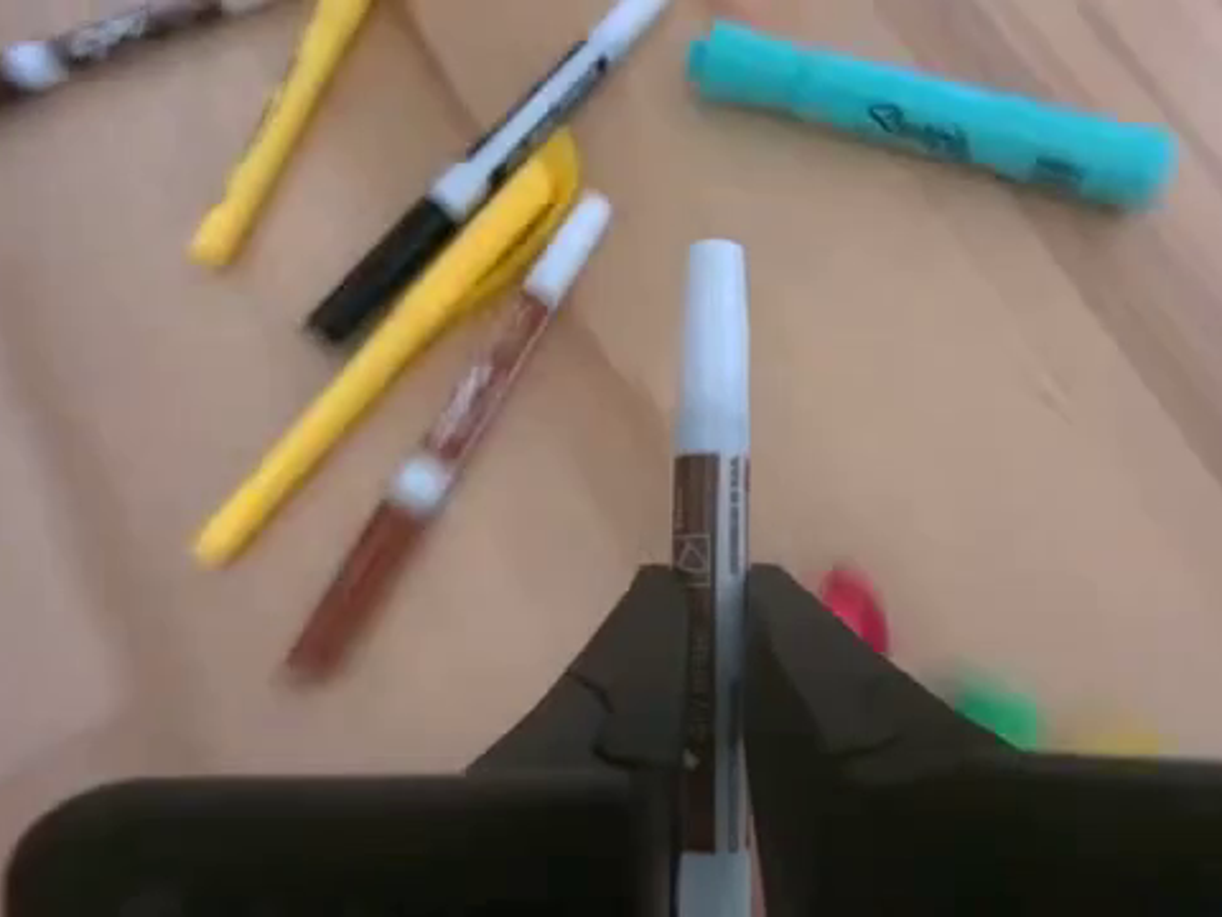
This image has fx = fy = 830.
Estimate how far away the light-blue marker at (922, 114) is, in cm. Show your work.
Actual span: about 12.2 cm
Endpoints: (691, 58), (1171, 174)
Apparent span = sqrt((1171 - 691)^2 + (174 - 58)^2) = 494 px
Depth = focal length * actual span / apparent span = 830 * 12.2 / 494 = 20.5 cm
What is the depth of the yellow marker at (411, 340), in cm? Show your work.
Actual span: about 13.5 cm
Endpoints: (209, 565), (575, 160)
Apparent span = sqrt((575 - 209)^2 + (565 - 160)^2) = 546 px
Depth = focal length * actual span / apparent span = 830 * 13.5 / 546 = 20.5 cm
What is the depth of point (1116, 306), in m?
0.207
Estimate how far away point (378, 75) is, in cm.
22.8
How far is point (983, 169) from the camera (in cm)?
21.7
